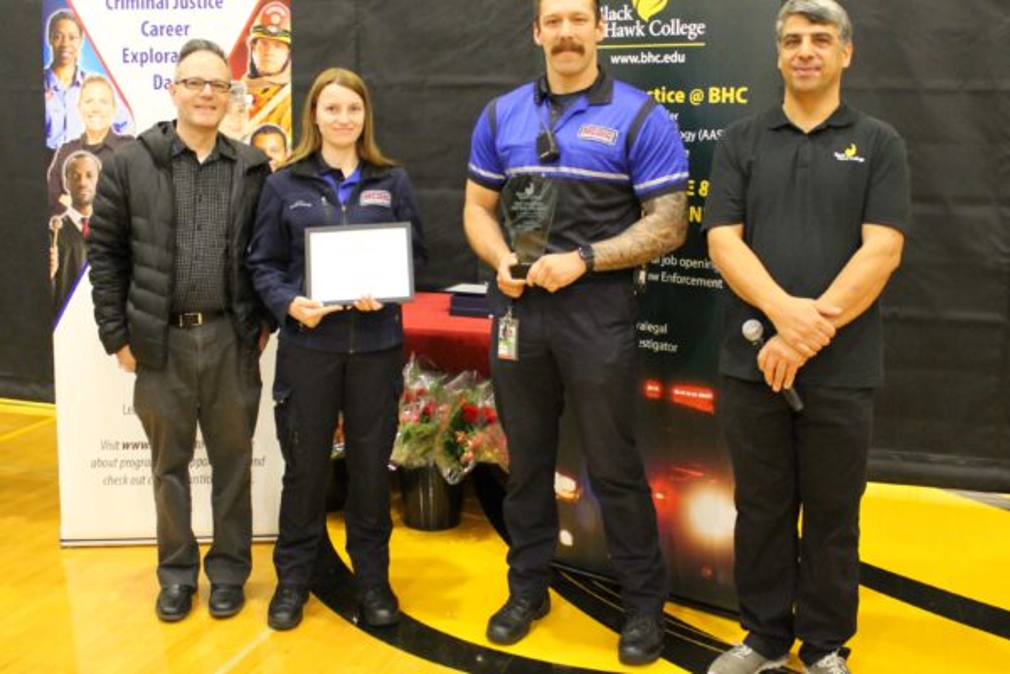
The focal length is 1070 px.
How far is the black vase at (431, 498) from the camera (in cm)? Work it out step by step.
Opposite edges: (400, 496), (464, 496)
Real span ≈ 24.7 cm
Apparent span = 464 − 400 = 64 px
Distance = focal length × real span / apparent span = 1070 × 24.7 / 64 = 413.0 cm
